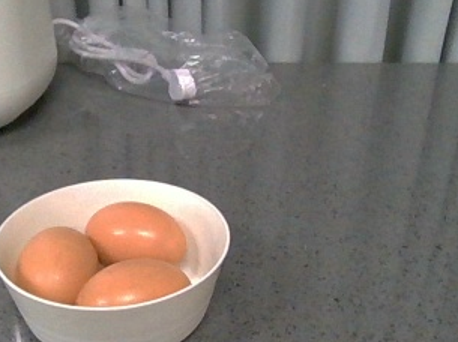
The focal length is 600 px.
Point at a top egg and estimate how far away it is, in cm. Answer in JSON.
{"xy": [125, 231], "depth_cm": 31.5}
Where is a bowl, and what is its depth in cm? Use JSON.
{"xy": [129, 333], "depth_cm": 26.3}
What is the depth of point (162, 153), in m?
0.492
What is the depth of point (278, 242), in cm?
37.6
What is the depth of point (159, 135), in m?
0.525
